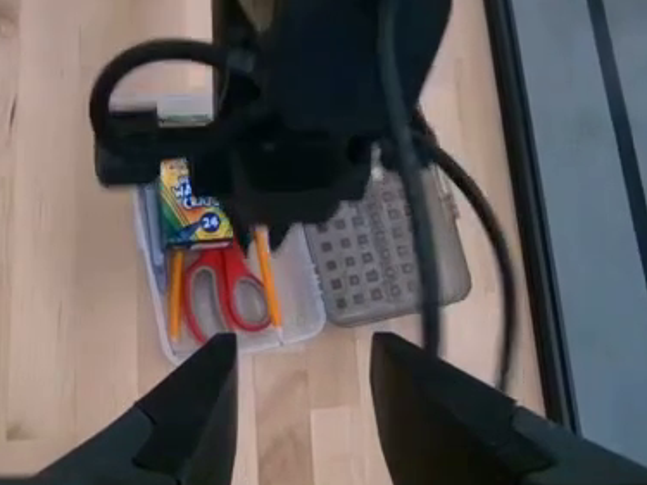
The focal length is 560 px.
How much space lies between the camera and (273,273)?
1.581ft

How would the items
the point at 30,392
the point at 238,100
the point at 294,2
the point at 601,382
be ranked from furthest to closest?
the point at 601,382 → the point at 30,392 → the point at 238,100 → the point at 294,2

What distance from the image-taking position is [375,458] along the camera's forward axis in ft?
1.596

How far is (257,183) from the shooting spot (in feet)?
0.826

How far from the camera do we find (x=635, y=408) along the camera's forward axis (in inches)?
70.17

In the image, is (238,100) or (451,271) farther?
(451,271)

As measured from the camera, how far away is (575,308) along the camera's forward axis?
1.785 meters

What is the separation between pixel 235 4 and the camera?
0.250m

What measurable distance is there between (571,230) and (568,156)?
0.251m

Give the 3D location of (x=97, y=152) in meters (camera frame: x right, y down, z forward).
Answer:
(-0.117, -0.046, 0.274)

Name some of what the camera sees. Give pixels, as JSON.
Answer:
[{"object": "green-and-yellow crayon box", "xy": [190, 206]}]

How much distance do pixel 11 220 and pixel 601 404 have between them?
176.5 cm

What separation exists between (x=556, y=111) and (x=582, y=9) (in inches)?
18.00

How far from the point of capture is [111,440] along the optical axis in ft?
0.197

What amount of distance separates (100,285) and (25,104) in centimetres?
16.3

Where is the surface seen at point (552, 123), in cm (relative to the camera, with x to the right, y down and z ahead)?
(73.1, -38.3, 193.7)

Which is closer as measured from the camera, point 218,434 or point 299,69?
point 218,434

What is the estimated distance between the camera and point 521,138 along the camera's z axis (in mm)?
630
